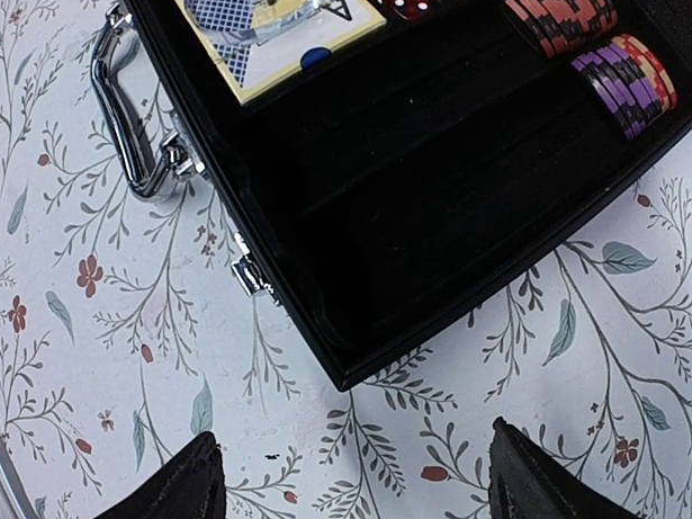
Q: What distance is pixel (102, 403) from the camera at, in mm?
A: 148
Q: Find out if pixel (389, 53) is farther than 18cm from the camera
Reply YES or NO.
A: NO
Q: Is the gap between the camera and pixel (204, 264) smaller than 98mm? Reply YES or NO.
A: NO
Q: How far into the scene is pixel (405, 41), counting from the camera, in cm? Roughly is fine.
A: 13
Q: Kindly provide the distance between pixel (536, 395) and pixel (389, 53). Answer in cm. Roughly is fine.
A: 15
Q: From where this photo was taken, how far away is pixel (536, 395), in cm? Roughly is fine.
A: 14
